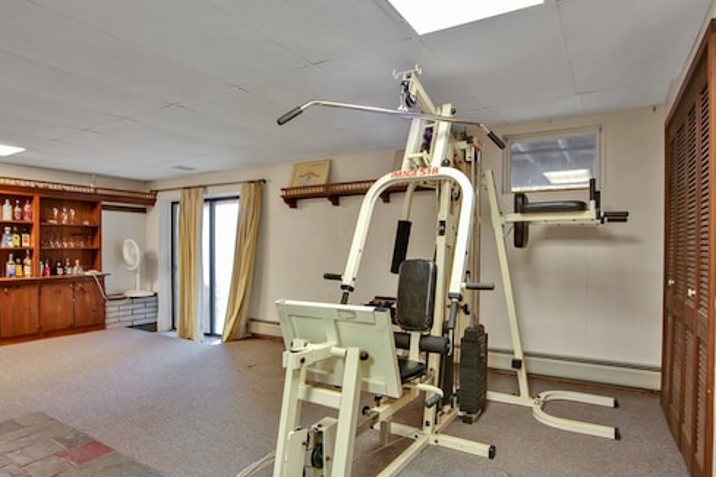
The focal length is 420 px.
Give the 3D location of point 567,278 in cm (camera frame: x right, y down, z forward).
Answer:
(187, 36, 374)

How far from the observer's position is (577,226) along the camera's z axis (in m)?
3.69

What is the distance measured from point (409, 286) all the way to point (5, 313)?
554 centimetres

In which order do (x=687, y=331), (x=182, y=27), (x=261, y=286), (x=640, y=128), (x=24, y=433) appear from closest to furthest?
(x=182, y=27)
(x=687, y=331)
(x=24, y=433)
(x=640, y=128)
(x=261, y=286)

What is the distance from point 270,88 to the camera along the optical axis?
2.87m

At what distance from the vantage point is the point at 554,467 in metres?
2.44

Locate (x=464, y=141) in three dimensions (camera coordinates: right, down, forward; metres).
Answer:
(0.81, -0.74, 3.14)

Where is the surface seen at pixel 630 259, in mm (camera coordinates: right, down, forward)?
(2289, 174, 3504)

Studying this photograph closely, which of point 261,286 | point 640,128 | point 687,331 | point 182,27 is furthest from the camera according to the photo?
point 261,286

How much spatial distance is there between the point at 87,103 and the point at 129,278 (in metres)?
4.39

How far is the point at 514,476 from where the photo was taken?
2349 millimetres

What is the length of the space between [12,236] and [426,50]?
6091mm

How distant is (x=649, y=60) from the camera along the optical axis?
2519 millimetres

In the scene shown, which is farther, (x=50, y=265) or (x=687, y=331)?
(x=50, y=265)

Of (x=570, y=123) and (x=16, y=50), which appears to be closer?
(x=16, y=50)

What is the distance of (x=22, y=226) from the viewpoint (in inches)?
227

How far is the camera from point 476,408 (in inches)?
119

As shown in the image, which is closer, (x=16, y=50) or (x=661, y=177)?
(x=16, y=50)

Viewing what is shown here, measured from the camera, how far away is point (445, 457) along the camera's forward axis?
2.56 m

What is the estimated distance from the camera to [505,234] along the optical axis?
373 cm

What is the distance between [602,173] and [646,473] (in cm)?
233

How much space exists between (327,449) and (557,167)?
10.6 feet

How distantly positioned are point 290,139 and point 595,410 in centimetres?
359
